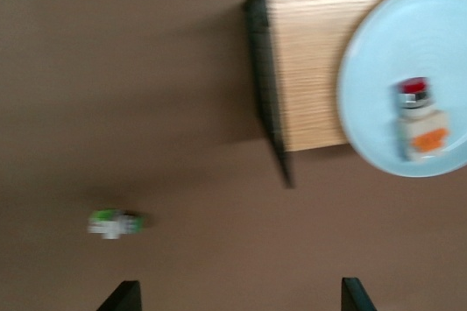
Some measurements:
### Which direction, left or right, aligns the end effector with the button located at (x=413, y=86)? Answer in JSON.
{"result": "right"}

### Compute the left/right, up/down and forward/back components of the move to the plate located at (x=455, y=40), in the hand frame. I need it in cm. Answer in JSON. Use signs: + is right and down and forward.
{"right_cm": 19.1, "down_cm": -16.0, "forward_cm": 17.0}

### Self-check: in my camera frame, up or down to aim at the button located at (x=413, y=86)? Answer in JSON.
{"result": "up"}

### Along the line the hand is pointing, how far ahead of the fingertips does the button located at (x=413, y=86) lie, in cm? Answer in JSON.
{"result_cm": 17.4}

